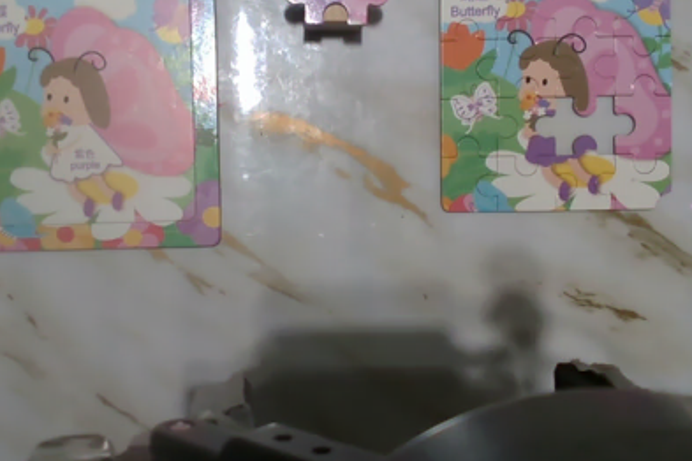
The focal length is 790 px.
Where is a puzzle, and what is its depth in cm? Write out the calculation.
Position in the image: (557, 51)
Edges: (443, 97), (670, 95)
Apparent size = sqrt((670 - 443)**2 + (97 - 95)**2) = 227 px
True size ~ 12.0 cm
Distance from the camera = focal length * true size / apparent size = 790 * 12.0 / 227 = 41.8 cm
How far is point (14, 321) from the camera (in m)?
0.427
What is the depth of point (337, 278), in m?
0.428
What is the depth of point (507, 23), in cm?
42.2
